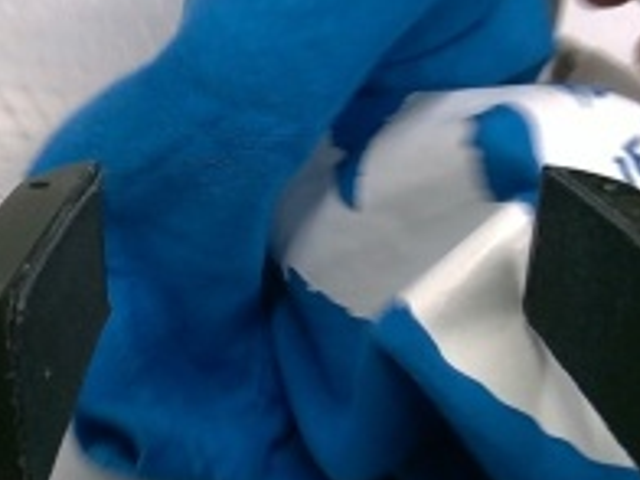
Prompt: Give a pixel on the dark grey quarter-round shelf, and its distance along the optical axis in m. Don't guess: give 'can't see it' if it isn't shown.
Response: can't see it

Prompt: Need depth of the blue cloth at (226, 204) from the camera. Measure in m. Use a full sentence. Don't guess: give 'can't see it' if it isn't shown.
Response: The blue cloth at (226, 204) lies at roughly 0.140 metres from the camera.

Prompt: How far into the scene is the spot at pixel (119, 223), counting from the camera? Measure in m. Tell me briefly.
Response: The depth at the spot at pixel (119, 223) is 0.136 metres.

